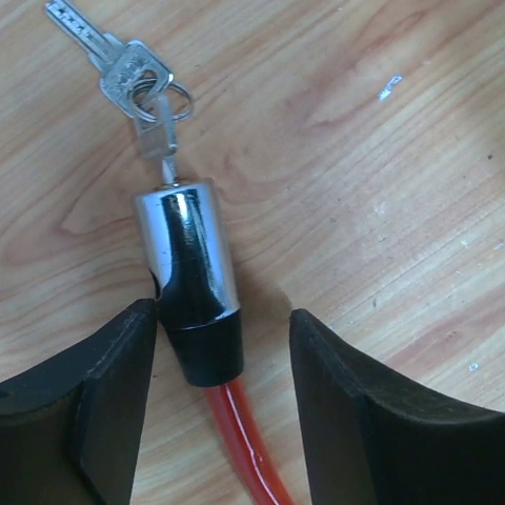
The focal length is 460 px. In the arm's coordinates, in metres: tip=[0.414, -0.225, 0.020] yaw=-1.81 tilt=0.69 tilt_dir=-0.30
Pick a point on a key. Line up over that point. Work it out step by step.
Key: pixel (127, 62)
Going straight down, the gripper lands at: (221, 313)
Offset right in the image ~ -0.029 m
Offset up in the image ~ 0.077 m
Image right, in the arm's axes = (cos(yaw), sin(yaw)) = (cos(-1.81), sin(-1.81)) = (-0.237, -0.972)
Image up, in the arm's axes = (-sin(yaw), cos(yaw)) = (0.972, -0.237)
Move = offset right * image right + offset up * image up = -0.029 * (-0.237, -0.972) + 0.077 * (0.972, -0.237) = (0.082, 0.010) m
New position = tip + move = (0.414, -0.225) + (0.082, 0.010) = (0.496, -0.215) m
Length of the move = sqrt(0.082**2 + 0.010**2) = 0.083 m
Lined up before moving (within 0.02 m)? 0.083 >= 0.02, so no
